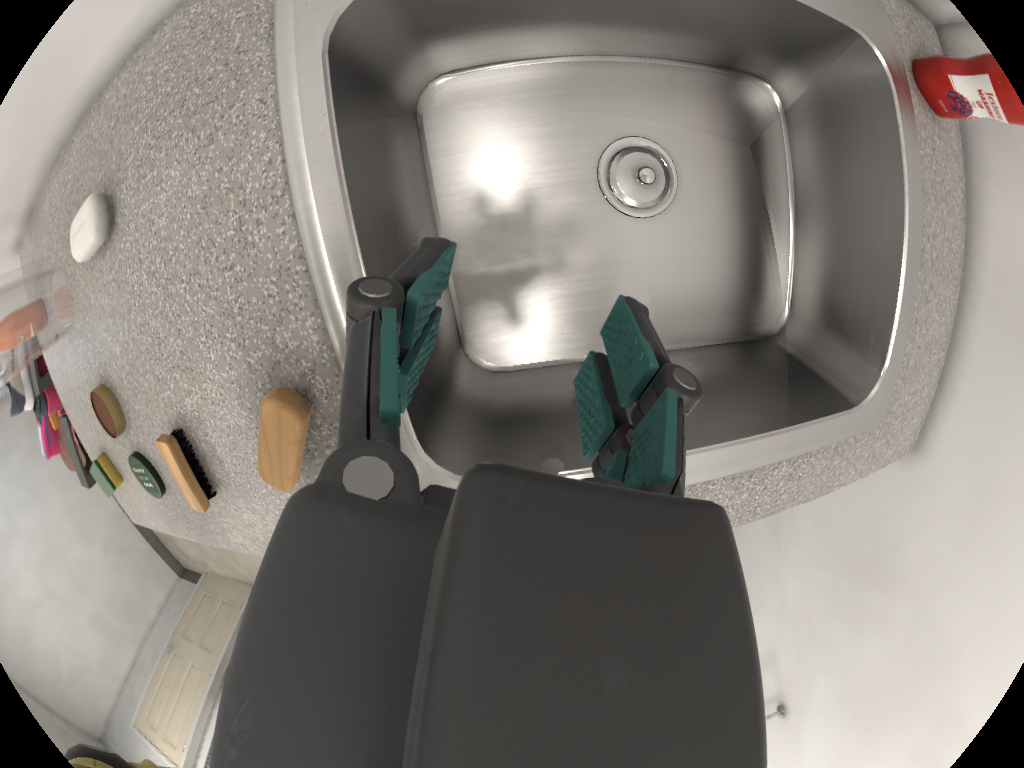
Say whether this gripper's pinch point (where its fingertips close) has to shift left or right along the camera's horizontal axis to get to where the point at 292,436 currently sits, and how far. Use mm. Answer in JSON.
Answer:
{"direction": "left", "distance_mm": 156}

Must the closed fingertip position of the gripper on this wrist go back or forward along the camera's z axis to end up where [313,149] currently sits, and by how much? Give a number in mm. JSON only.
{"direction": "forward", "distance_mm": 19}

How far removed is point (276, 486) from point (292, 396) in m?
0.090

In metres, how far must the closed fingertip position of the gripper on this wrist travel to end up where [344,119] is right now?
0.184

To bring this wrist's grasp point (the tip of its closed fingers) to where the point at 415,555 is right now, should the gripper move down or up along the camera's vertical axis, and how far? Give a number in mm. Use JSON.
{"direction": "down", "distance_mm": 40}

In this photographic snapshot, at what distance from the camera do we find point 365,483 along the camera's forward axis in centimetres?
4.8

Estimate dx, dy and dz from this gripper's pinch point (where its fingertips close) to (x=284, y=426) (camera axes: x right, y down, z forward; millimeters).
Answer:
(-160, 47, 71)

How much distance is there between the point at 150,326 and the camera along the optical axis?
0.666 ft

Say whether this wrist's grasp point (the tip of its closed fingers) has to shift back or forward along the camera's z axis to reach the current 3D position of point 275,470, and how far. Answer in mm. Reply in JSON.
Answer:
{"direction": "forward", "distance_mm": 91}

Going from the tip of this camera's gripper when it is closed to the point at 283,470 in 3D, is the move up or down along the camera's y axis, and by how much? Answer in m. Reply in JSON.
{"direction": "down", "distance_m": 0.085}

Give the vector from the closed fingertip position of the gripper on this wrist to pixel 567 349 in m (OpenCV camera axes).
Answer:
(0.060, -0.022, 0.263)

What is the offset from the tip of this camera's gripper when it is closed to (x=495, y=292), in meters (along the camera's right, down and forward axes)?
(-0.021, -0.080, 0.234)

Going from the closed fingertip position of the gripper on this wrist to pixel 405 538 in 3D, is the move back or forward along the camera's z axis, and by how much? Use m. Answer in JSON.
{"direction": "back", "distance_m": 0.093}

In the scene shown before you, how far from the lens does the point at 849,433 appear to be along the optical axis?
0.809ft

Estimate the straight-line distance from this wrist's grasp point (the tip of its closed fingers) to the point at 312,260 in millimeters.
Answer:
149

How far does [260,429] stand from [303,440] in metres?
0.035

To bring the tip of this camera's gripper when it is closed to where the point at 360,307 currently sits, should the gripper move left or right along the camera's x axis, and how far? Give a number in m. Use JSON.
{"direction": "left", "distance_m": 0.041}

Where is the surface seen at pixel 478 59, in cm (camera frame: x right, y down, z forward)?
(-3.3, -31.6, 23.8)

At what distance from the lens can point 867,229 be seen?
19.9 centimetres

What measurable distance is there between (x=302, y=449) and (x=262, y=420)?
4.0cm
